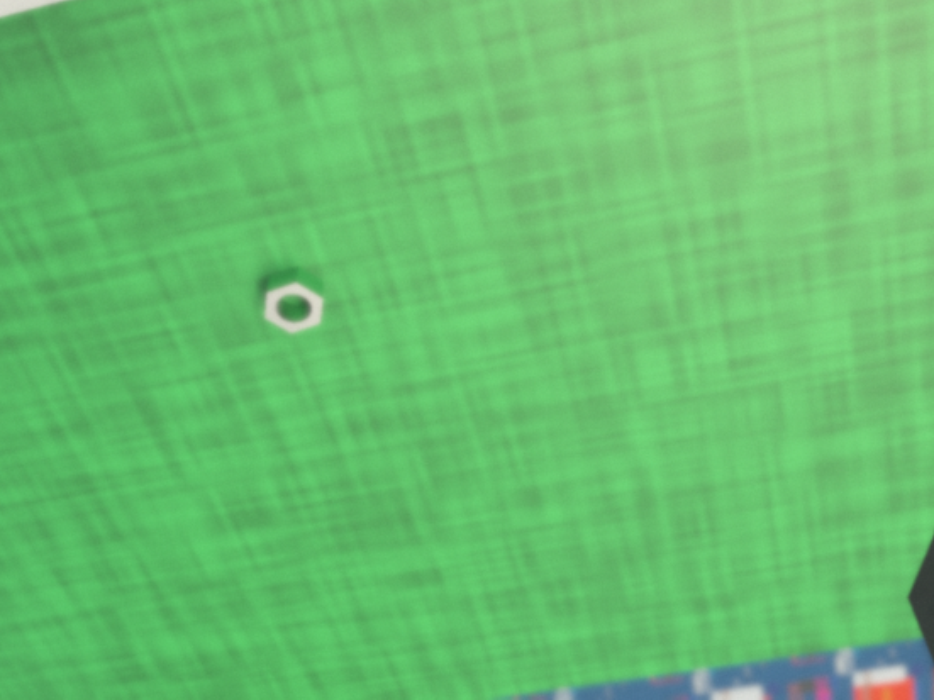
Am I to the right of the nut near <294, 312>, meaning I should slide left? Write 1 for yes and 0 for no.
1
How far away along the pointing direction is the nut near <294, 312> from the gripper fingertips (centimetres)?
23.2 centimetres.
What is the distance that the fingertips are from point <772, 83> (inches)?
10.9 inches.
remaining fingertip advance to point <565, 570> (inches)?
9.0 inches.
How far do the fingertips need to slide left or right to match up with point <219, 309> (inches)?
1.5 inches to the left.
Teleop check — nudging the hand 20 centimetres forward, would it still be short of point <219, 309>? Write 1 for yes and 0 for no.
1
